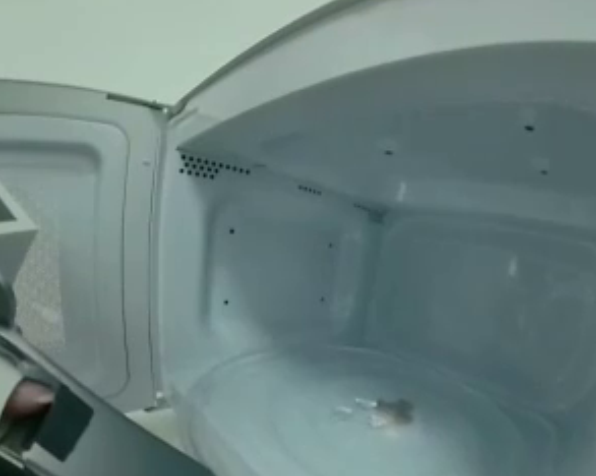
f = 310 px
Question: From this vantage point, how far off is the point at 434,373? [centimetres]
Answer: 28.7

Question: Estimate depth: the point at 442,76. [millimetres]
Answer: 88

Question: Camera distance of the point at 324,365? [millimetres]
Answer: 292

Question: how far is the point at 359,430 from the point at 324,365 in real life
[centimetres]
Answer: 11.0

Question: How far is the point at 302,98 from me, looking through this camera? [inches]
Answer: 5.2

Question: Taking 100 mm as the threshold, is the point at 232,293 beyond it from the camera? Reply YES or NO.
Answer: YES.

